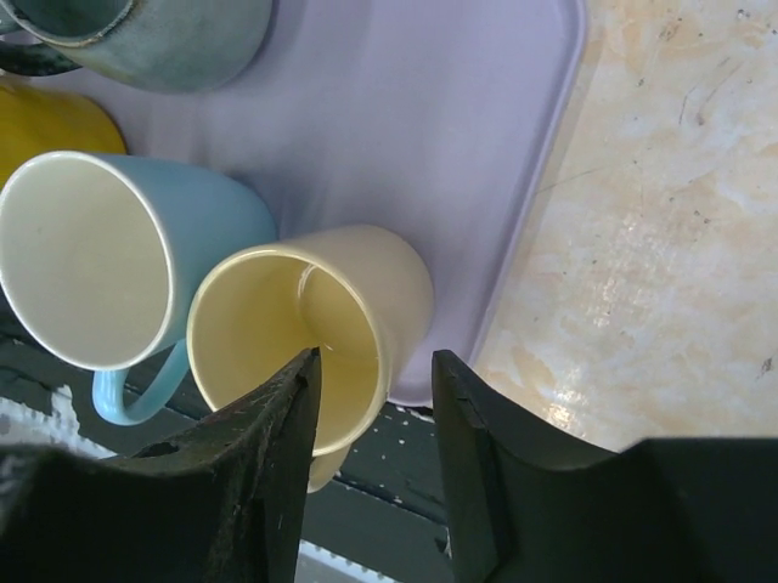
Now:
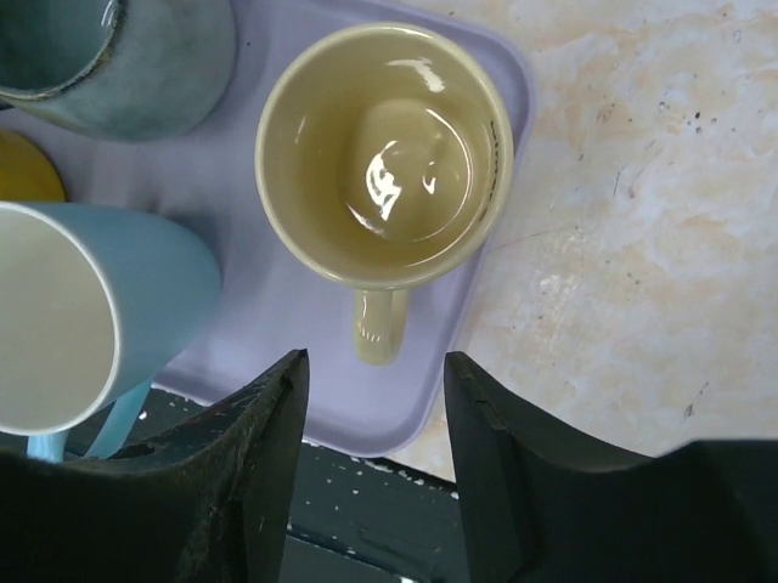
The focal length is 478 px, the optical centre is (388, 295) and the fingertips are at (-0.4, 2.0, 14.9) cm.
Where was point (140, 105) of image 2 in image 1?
[179, 49]
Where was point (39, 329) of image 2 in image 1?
[106, 275]
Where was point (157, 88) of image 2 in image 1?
[194, 30]
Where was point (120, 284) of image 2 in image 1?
[175, 233]
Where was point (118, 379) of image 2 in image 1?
[171, 325]
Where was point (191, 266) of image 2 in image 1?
[243, 217]
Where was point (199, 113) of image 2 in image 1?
[241, 60]
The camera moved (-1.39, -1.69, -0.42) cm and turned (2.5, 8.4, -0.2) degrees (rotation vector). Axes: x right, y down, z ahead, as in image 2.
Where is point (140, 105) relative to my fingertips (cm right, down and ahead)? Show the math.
Same point in image 1: (179, 49)
Lens distortion: small
Corrected for the turn = (179, 49) rotated by (-2.5, -8.4, 0.2) degrees = (96, 56)
Disparity in y = 56 - 105 = -49 px
Pixels from centre = 56 - 295 = -239 px
Depth = (focal length * move down - pixels from centre * move ahead) / disparity = (478 * (-1.69) - (-239) * (-0.42)) / (-49) = (-807.82 - 100.38) / (-49) = -908.2 / (-49) = 18.5 cm
Right of the camera ≈ -9.8 cm
Down from the camera ≈ -7.5 cm
From the fingertips = (right, down, depth) - fingertips = (-9.8, -7.5, 18.5) - (-0.4, 2.0, 14.9) = (-9.4, -9.5, 3.6) cm
Between the fingers? no
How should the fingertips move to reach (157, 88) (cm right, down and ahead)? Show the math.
Same point in image 1: (194, 30)
Lens distortion: small
Corrected for the turn = (194, 30) rotated by (-2.5, -8.4, 0.2) degrees = (114, 38)
Disparity in y = 38 - 88 = -50 px
Pixels from centre = 38 - 295 = -257 px
Depth = (focal length * move down - pixels from centre * move ahead) / disparity = (478 * (-1.69) - (-257) * (-0.42)) / (-50) = (-807.82 - 107.94) / (-50) = -915.76 / (-50) = 18.3 cm
Right of the camera ≈ -9.0 cm
Down from the camera ≈ -8.1 cm
From the fingertips = (right, down, depth) - fingertips = (-9.0, -8.1, 18.3) - (-0.4, 2.0, 14.9) = (-8.6, -10.1, 3.4) cm
Between the fingers? no
